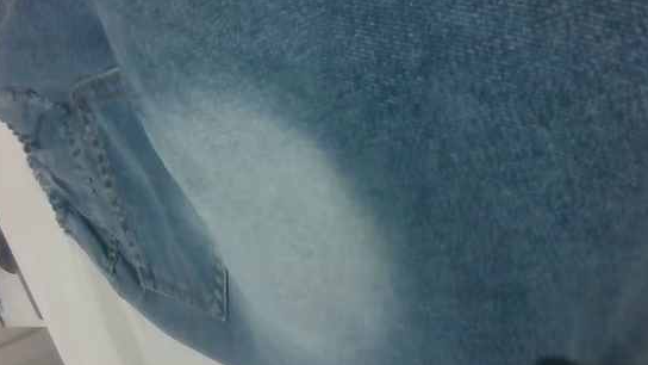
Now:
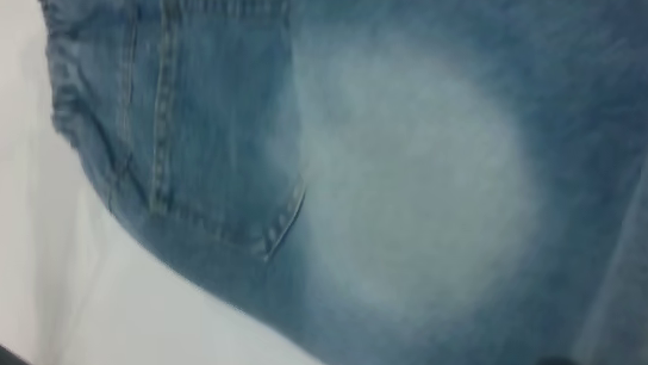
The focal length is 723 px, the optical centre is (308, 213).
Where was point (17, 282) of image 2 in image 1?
out of view
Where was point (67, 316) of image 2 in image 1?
out of view
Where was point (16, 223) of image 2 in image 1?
[97, 324]
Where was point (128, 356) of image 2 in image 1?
out of view
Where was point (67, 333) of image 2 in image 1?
out of view
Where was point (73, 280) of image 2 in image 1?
[148, 364]
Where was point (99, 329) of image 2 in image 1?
out of view
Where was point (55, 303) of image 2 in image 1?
out of view
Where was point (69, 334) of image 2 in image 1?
out of view
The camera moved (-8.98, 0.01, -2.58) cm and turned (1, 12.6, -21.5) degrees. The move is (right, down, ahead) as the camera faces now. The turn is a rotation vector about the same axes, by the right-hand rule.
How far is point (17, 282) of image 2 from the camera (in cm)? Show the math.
Same point in image 1: out of view, so can't triangulate
Depth ≈ 56.4 cm
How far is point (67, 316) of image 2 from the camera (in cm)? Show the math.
Same point in image 1: out of view, so can't triangulate
Depth ≈ 50.1 cm
